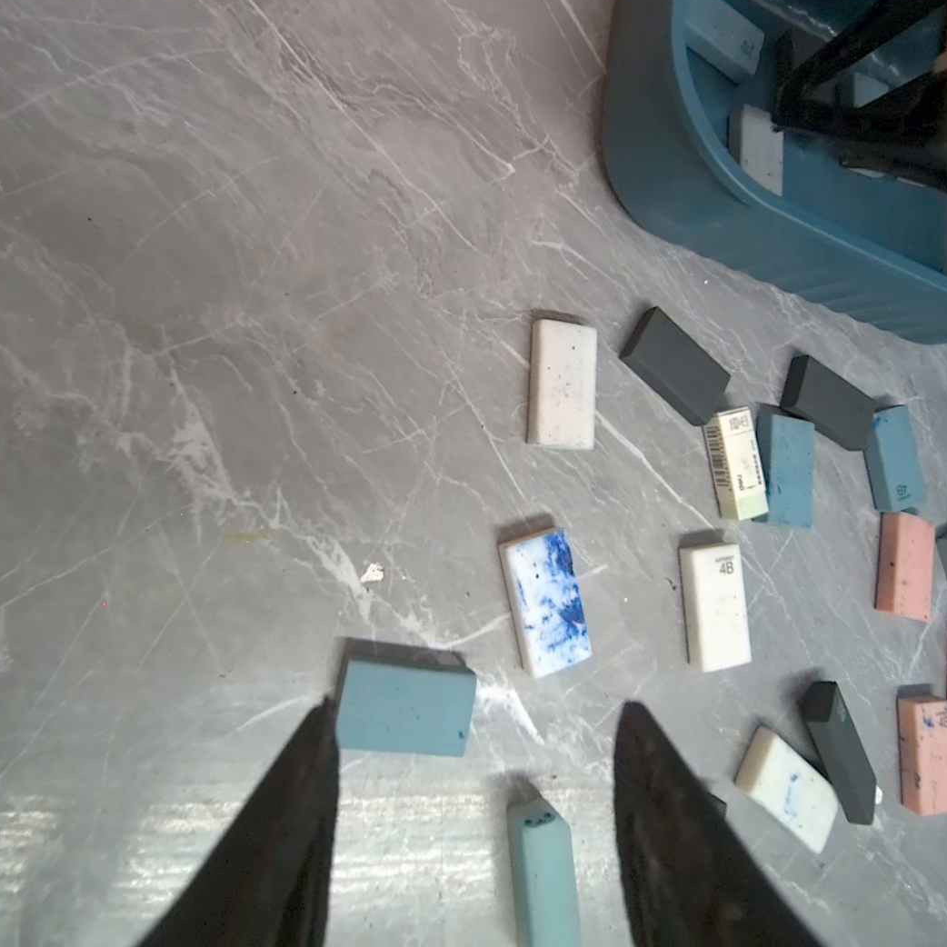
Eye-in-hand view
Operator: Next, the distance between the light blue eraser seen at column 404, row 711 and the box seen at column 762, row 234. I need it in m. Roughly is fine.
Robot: 0.20m.
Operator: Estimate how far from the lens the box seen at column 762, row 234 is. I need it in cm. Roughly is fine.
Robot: 22cm.
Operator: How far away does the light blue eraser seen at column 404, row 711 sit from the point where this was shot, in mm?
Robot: 196mm.
